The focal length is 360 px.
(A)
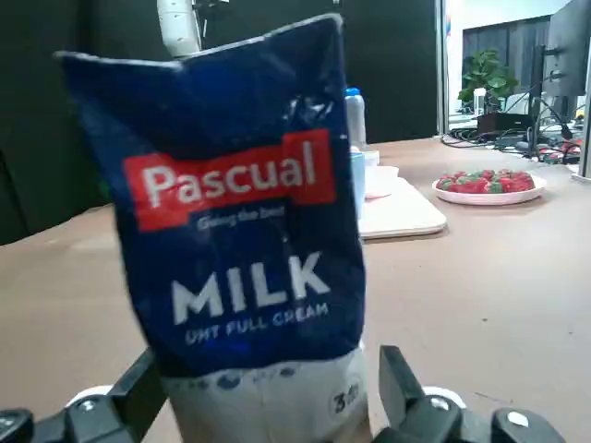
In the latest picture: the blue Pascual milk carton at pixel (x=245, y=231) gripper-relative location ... Left by 5 mm, up by 59 mm, back by 51 mm.
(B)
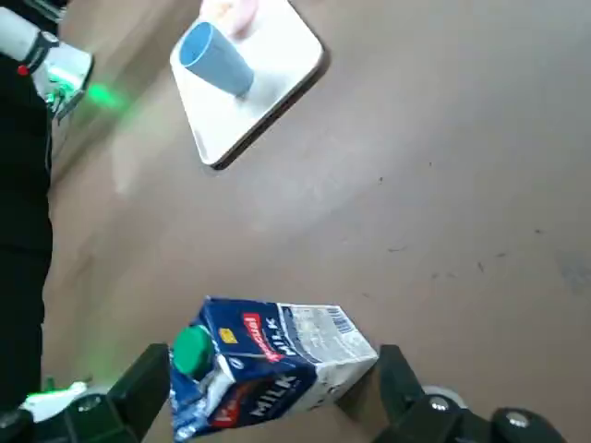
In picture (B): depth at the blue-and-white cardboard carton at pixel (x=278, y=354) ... 258 mm.
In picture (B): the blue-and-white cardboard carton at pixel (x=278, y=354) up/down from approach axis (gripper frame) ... Down by 52 mm.
